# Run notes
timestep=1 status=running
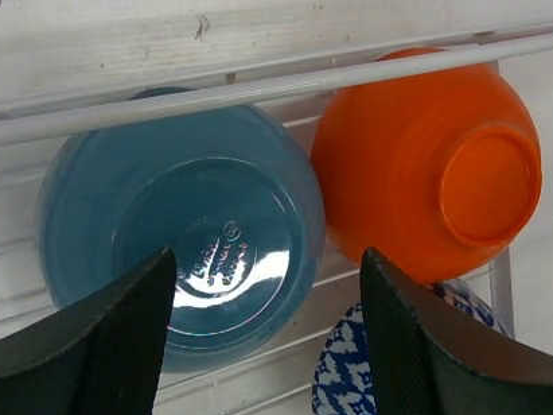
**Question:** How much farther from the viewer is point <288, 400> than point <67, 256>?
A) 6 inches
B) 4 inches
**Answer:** A

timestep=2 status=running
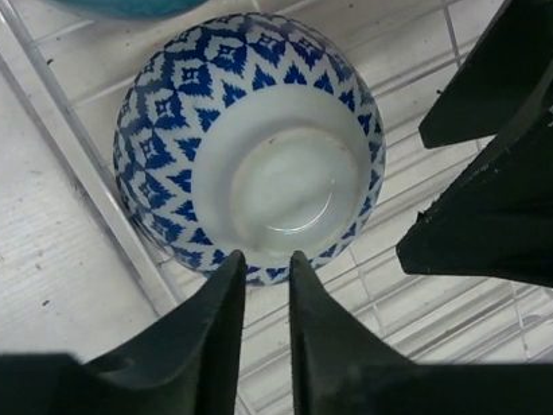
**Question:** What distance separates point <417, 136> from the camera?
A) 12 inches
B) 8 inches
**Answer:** A

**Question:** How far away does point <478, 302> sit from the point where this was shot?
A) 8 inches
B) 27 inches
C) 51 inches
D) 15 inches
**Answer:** D

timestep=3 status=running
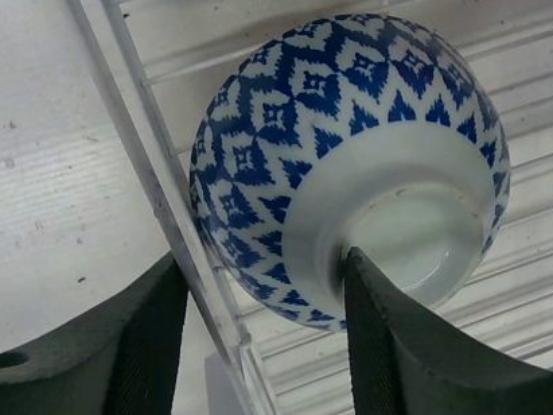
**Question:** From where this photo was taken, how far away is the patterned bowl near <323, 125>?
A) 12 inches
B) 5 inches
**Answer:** B

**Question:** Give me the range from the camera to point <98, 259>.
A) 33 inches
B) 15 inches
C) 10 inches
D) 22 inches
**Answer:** C

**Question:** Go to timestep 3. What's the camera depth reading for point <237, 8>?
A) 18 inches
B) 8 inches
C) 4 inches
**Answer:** B

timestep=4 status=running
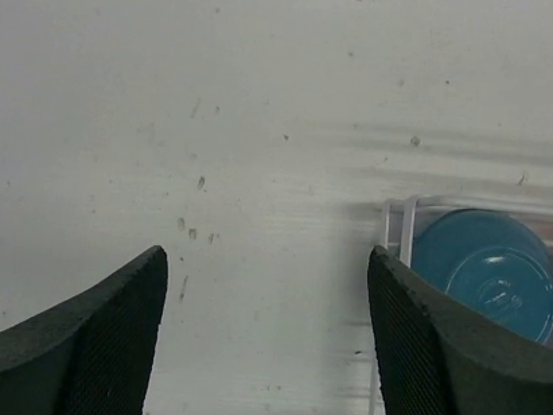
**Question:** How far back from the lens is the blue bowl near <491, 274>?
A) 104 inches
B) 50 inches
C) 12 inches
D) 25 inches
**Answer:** C

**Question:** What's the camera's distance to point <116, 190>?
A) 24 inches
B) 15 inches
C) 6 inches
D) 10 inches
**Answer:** B

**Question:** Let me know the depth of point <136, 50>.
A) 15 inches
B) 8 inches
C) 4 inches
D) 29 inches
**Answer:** A

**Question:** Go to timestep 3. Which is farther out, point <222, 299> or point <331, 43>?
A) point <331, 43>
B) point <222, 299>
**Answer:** B

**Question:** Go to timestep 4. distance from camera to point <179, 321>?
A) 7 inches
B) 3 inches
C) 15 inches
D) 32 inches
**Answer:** C

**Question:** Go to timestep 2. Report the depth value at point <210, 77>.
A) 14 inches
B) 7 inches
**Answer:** B

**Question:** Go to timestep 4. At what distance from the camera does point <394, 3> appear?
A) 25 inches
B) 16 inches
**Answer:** B

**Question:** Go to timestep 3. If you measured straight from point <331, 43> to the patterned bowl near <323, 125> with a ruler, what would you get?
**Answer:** 1 inch.

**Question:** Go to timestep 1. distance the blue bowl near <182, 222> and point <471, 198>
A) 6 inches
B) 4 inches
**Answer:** B

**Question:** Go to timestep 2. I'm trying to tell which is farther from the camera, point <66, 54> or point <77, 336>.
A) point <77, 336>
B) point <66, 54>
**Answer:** A

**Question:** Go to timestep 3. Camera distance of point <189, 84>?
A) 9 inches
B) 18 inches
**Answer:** A

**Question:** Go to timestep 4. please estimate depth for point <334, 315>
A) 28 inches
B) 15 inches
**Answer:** B

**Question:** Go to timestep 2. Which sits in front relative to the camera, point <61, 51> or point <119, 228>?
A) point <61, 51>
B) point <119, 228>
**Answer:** A

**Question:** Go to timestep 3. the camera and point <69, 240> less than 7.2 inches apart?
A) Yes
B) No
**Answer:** B

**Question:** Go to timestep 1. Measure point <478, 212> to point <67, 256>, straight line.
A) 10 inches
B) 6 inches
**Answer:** B

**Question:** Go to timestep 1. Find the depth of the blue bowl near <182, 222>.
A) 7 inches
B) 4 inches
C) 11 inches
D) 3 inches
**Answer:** A

